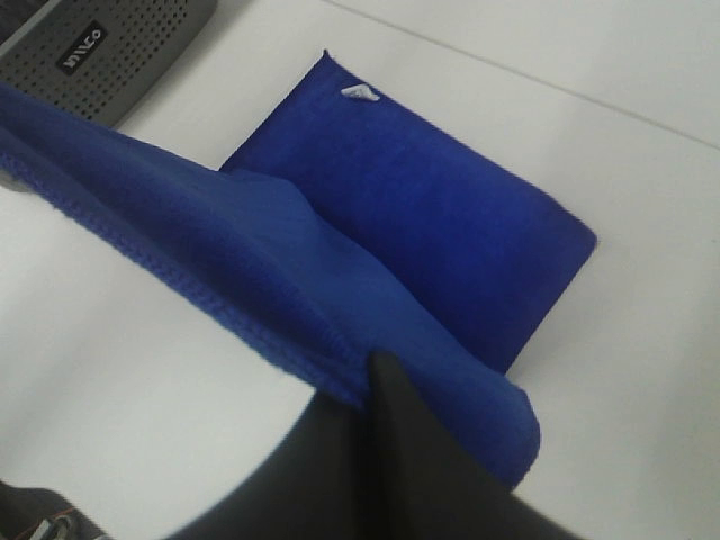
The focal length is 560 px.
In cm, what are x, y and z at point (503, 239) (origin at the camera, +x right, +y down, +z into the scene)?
(13.0, -1.0, 51.0)

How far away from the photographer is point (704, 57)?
0.541m

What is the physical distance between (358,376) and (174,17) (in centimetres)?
60.9

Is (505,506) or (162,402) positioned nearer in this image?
(505,506)

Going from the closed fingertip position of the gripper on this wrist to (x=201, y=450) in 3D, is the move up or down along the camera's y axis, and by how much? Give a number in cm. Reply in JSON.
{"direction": "down", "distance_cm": 14.7}

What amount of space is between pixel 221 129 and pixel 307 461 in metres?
0.577

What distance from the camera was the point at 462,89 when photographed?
22.85 inches

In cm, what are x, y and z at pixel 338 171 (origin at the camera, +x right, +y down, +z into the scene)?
(-2.2, -7.9, 55.9)

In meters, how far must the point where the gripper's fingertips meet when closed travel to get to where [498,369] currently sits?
0.380

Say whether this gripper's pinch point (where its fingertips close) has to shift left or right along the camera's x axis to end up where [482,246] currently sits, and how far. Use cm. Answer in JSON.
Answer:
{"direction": "right", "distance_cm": 11.0}

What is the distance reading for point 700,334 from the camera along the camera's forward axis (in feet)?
1.547

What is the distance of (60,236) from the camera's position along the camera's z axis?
1.969ft

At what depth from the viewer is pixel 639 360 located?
0.472 metres

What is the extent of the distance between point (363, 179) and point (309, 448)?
18.93 inches

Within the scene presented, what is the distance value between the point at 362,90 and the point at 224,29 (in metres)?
0.198

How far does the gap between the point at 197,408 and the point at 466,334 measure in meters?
0.253

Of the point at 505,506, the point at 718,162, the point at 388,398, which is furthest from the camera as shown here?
the point at 718,162

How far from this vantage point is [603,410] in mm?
464

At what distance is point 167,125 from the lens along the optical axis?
0.625 metres

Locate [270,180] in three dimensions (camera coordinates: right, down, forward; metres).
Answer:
(-0.089, -0.069, 0.558)

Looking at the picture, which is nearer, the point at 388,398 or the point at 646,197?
the point at 388,398

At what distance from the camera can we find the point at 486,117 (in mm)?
565

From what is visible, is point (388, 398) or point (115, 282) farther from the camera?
point (115, 282)

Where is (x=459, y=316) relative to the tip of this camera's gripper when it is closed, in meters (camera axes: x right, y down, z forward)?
(0.087, 0.027, 0.372)

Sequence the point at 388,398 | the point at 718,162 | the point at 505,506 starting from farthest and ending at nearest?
the point at 718,162 → the point at 388,398 → the point at 505,506

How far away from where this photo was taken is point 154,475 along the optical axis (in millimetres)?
503

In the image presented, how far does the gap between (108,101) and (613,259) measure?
526mm
